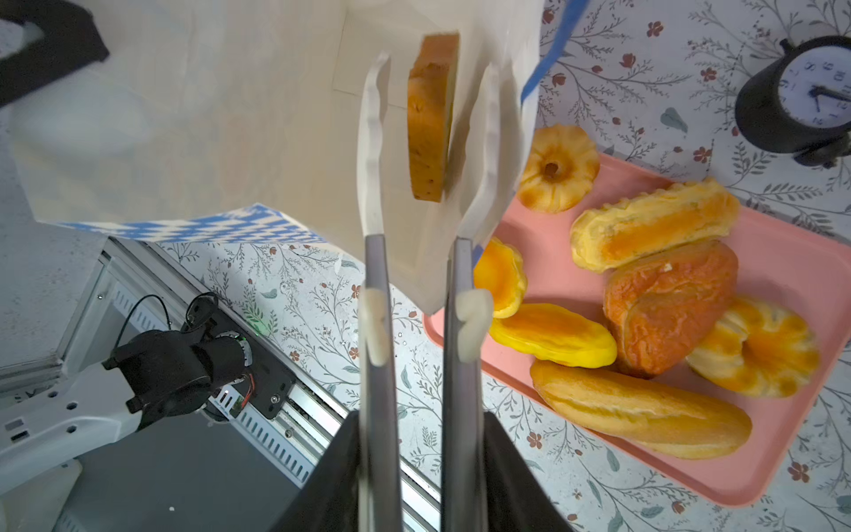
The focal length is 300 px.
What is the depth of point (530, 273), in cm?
35.2
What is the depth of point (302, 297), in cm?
42.2
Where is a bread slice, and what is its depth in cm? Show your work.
Pixel: (672, 217)
Edge pixels: (645, 193), (661, 250)
Size in pixels = sqrt((661 - 645)**2 + (250 - 193)**2) = 59 px
Physical size ~ 5.5 cm
Distance = focal length * physical size / size in pixels = 300 * 5.5 / 59 = 28.0 cm
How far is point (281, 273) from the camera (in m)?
0.431
